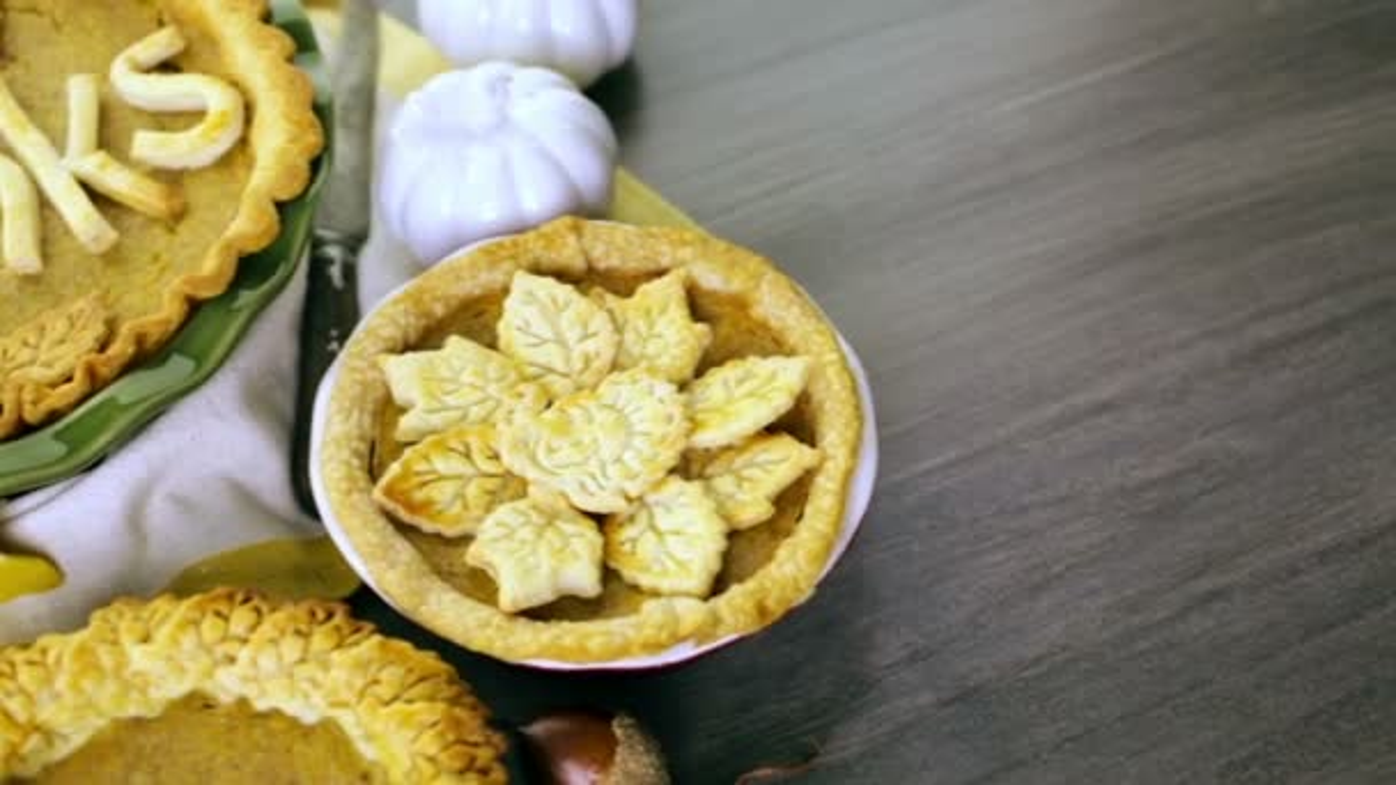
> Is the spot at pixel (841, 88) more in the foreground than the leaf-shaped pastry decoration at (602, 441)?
no
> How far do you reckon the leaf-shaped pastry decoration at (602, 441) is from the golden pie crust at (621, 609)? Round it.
5 cm
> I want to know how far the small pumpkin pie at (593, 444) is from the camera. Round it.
64 cm
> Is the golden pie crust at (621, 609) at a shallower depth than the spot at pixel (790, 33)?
yes
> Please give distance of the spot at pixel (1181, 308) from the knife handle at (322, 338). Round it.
28 cm
